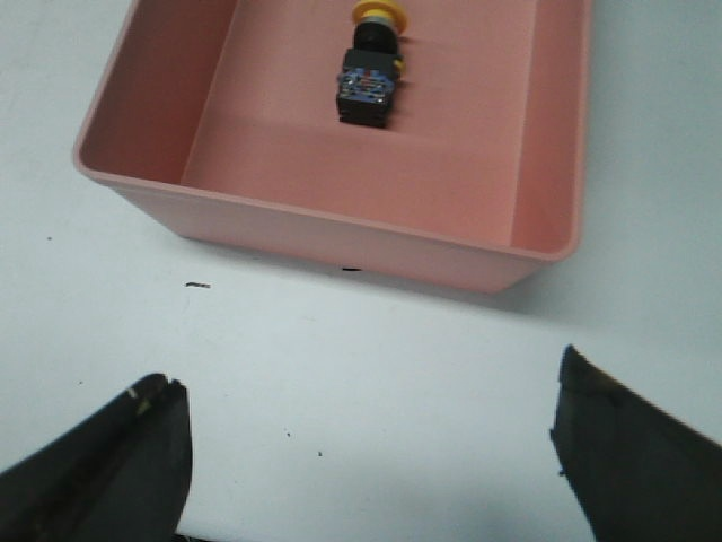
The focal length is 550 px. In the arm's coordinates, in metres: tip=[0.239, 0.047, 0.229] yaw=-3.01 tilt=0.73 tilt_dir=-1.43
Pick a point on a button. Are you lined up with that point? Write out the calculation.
Button: at (371, 70)
Spot straight below the gripper: (377, 453)
Offset right in the image ≈ 0.004 m
Offset up in the image ≈ 0.233 m
Image right, in the arm's axes = (cos(yaw), sin(yaw)) = (cos(-3.01), sin(-3.01)) = (-0.991, -0.131)
Image up, in the arm's axes = (-sin(yaw), cos(yaw)) = (0.131, -0.991)
Move = offset right * image right + offset up * image up = 0.004 * (-0.991, -0.131) + 0.233 * (0.131, -0.991) = (0.027, -0.231) m
Target = tip + move = (0.239, 0.047) + (0.027, -0.231) = (0.266, -0.184) m
Length of the move = sqrt(0.027^2 + (-0.231)^2) = 0.233 m
Lined up (within 0.02 m)? 0.233 >= 0.02, so no
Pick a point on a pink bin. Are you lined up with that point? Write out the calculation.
Pink bin: at (340, 232)
Spot straight below the gripper: (377, 453)
Offset right in the image ≈ -0.015 m
Offset up in the image ≈ 0.099 m
Image right, in the arm's axes = (cos(yaw), sin(yaw)) = (cos(-3.01), sin(-3.01)) = (-0.991, -0.131)
Image up, in the arm's axes = (-sin(yaw), cos(yaw)) = (0.131, -0.991)
Move = offset right * image right + offset up * image up = -0.015 * (-0.991, -0.131) + 0.099 * (0.131, -0.991) = (0.028, -0.096) m
Target = tip + move = (0.239, 0.047) + (0.028, -0.096) = (0.267, -0.049) m
Length of the move = sqrt(0.028^2 + (-0.096)^2) = 0.100 m
Lined up (within 0.02 m)? 0.100 >= 0.02, so no
